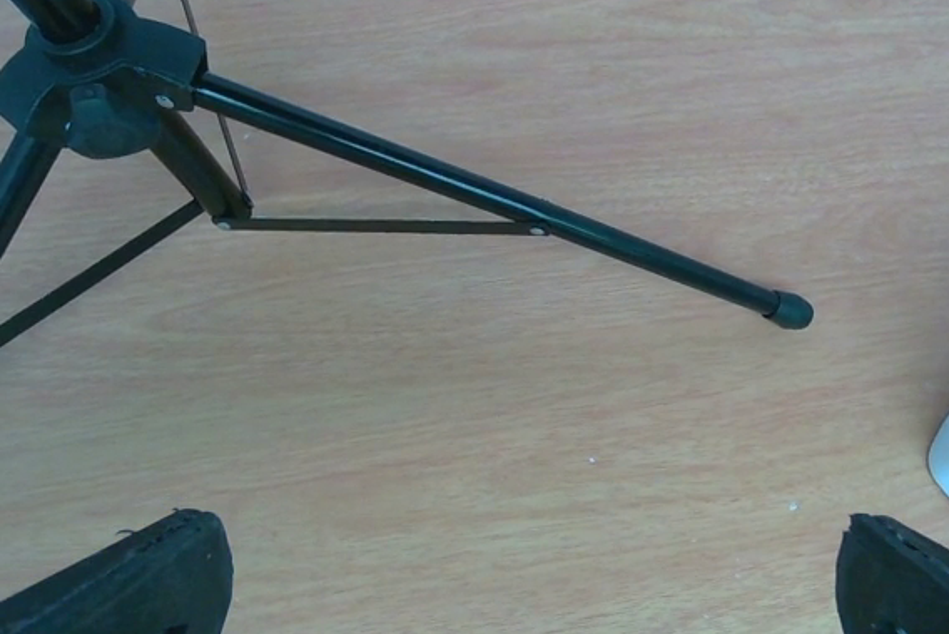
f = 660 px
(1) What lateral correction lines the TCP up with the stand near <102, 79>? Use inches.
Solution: 5.6 to the left
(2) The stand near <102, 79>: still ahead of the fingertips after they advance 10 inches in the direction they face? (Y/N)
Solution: N
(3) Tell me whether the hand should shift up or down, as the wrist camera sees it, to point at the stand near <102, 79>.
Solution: up
